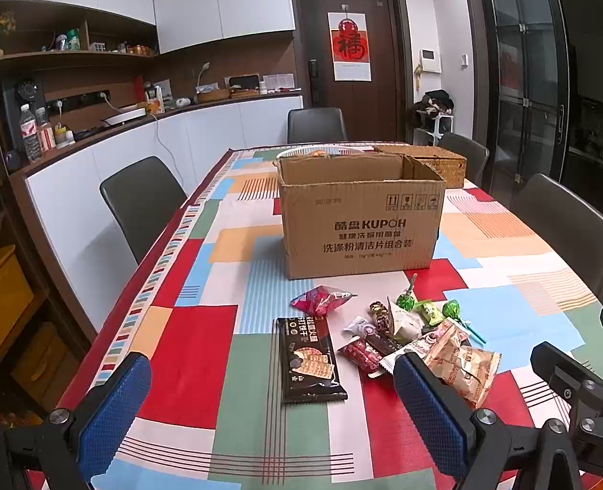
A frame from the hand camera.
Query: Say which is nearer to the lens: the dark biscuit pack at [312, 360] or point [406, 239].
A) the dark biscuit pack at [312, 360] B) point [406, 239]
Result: A
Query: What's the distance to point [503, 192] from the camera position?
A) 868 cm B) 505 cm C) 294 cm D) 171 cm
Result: D
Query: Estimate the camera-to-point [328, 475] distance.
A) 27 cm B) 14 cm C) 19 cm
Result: C
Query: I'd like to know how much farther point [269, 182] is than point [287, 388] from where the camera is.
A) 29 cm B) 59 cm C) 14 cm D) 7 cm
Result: B
